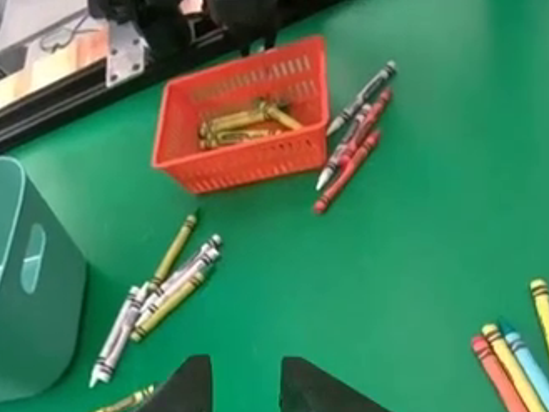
From the wrist camera's view, on which side of the gripper, right or left, could another object sit while sharing the orange crayon at <491, 366>'s side?

Right.

Reading the image line by line, starting at the top like a page of text, which of the yellowish crayon at <539, 289> or the orange crayon at <491, 366> comes later?

The orange crayon.

